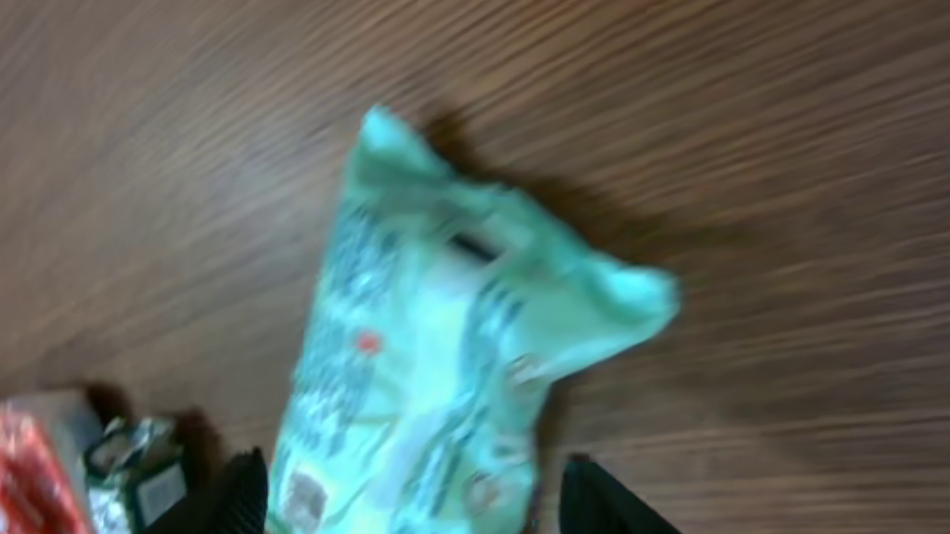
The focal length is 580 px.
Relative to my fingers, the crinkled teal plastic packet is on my right.
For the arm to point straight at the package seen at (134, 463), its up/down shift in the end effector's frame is 3 inches down.
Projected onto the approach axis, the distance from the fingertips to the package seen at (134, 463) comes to 3 inches.
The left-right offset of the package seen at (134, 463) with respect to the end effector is 4 inches to the left.
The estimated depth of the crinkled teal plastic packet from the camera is 5 inches.
